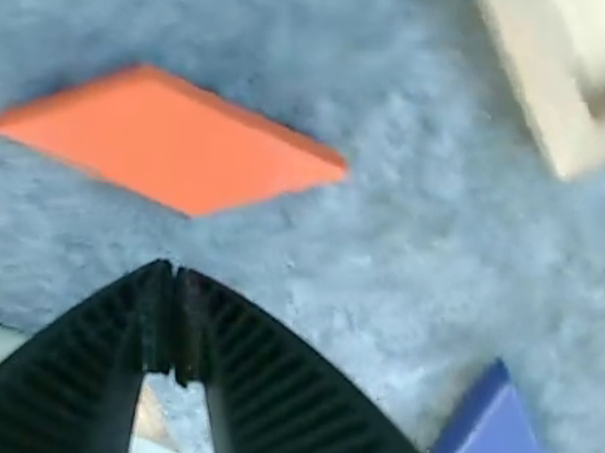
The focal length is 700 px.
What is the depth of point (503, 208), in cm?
15.6
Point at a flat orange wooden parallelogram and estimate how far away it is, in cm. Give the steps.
Pixel: (171, 140)
Edge pixels: (147, 197), (195, 86)
Size in the image = sqrt((195 - 147)^2 + (197 - 86)^2) = 121 px
Actual size ≈ 2.6 cm
Depth = focal length * actual size / size in the image = 700 * 2.6 / 121 = 15.0 cm
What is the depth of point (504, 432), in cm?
17.3
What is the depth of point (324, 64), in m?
0.143
